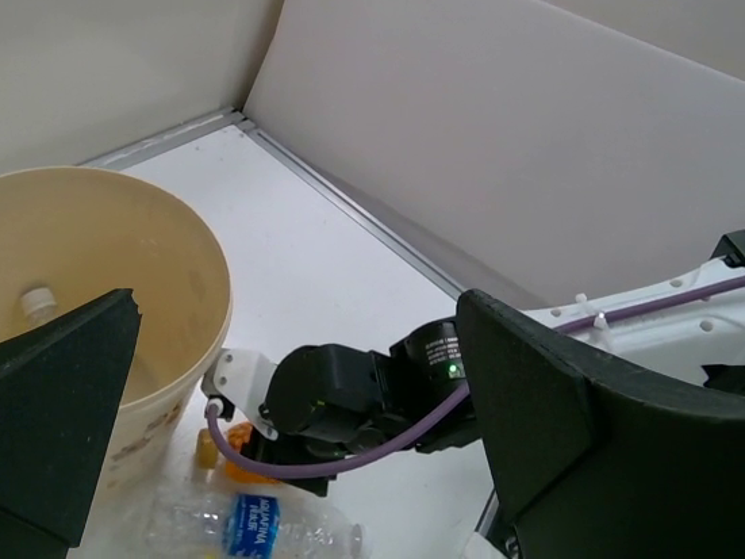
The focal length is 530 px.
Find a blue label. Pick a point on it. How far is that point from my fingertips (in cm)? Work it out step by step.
Where the fingertips would meet: at (295, 299), depth ~ 14.9 cm
Blue label: at (253, 525), depth ~ 49.0 cm
Ahead = object depth - fingertip depth = 49.0 - 14.9 = 34.1 cm
Right of the fingertips ~ -5.3 cm
Down from the fingertips ~ 24.8 cm
Total distance = sqrt(ahead**2 + right**2 + down**2) = sqrt(34.1**2 + (-5.3)**2 + 24.8**2) = 42.5 cm
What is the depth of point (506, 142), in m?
0.83
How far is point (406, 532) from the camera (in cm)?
59.2
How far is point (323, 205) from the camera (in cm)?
92.8
